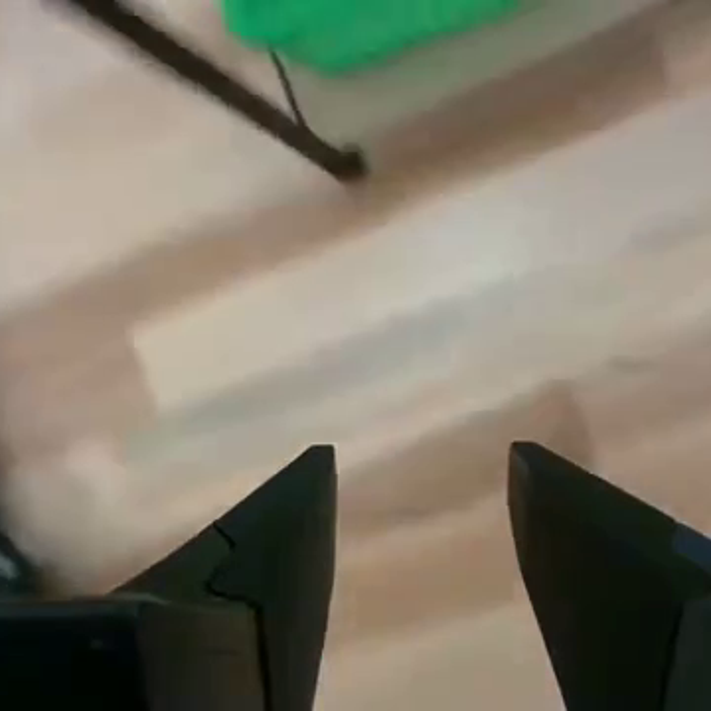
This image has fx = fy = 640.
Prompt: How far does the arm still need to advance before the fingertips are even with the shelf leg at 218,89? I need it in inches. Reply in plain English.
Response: Roughly 4.2 in.

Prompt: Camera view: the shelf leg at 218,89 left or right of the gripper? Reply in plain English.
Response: From what I can see, left.

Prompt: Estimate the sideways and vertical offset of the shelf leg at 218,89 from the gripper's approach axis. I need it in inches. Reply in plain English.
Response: Move 2.1 in left and 2.6 in up.

